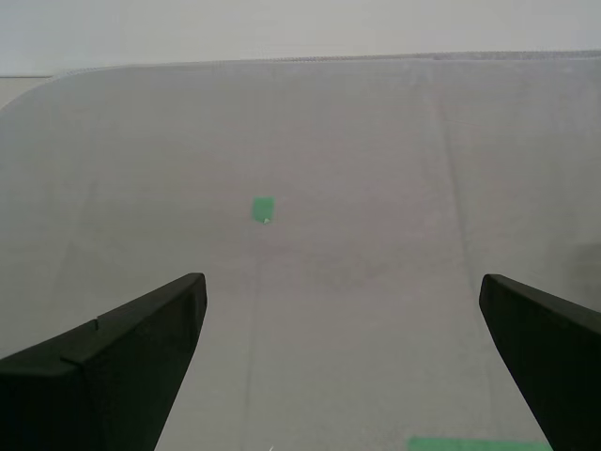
### Now determine: pixel (30, 136) or pixel (454, 192), which is farther from the camera?
Pixel (30, 136).

### Guess how far pixel (133, 162) is from the lens.
Around 36.7 centimeters.

### nearer the camera? pixel (403, 270) or pixel (296, 69)
Pixel (403, 270).

### How far do you reckon pixel (403, 270) is from pixel (296, 69)?
Around 26.3 centimeters.

### how far away is pixel (436, 122) from the camera in this shot
Around 36.9 centimeters.

### What's the range from the camera to pixel (238, 46)?
Around 42.5 centimeters.

